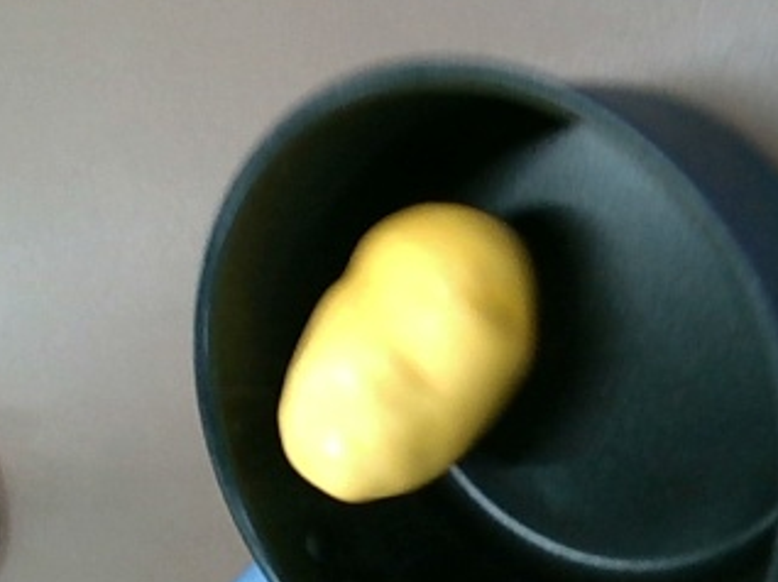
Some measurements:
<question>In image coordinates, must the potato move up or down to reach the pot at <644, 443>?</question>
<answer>Down.</answer>
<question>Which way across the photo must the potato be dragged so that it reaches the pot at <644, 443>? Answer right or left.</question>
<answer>Right.</answer>
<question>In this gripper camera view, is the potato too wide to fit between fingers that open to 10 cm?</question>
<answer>No.</answer>
